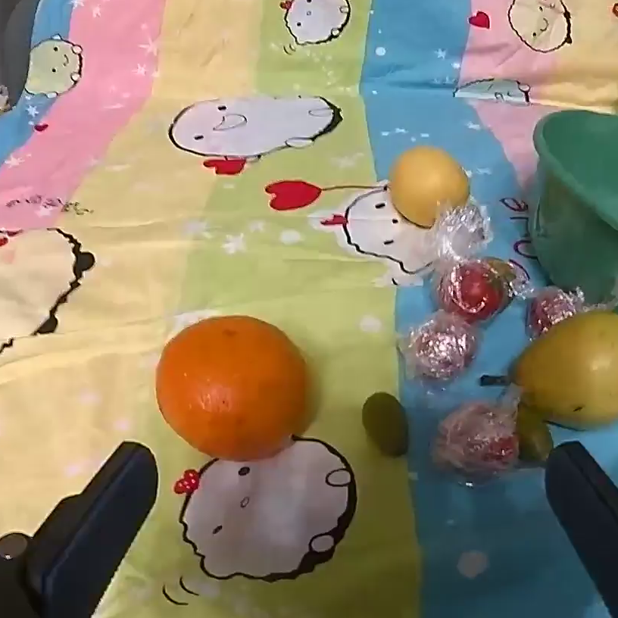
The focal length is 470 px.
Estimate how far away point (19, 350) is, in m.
0.22
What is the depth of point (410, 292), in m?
0.26
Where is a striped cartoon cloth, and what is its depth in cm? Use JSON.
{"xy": [280, 576], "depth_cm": 15.1}
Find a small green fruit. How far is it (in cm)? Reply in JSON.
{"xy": [384, 425], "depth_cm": 19.9}
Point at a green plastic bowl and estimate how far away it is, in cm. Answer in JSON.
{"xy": [606, 251], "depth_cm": 20.4}
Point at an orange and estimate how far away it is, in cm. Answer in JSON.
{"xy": [231, 387], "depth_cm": 16.9}
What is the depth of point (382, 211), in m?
0.32
